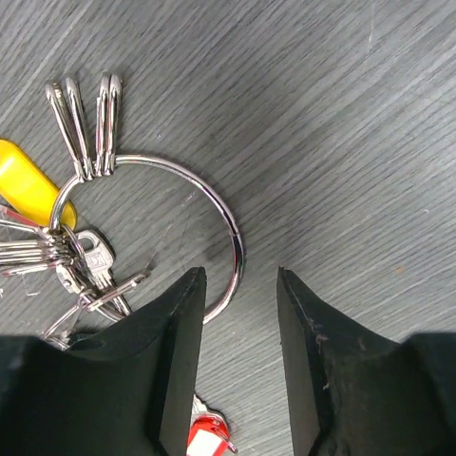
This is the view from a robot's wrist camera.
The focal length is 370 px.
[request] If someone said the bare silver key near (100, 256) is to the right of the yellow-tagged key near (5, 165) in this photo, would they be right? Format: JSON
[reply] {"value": "yes"}
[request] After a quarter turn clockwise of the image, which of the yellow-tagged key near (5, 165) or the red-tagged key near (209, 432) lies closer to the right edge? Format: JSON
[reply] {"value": "the yellow-tagged key"}
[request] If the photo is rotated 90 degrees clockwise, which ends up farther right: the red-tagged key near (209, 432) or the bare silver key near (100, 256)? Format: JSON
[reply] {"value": "the bare silver key"}
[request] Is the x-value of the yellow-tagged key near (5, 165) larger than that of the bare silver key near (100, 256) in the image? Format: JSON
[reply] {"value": "no"}
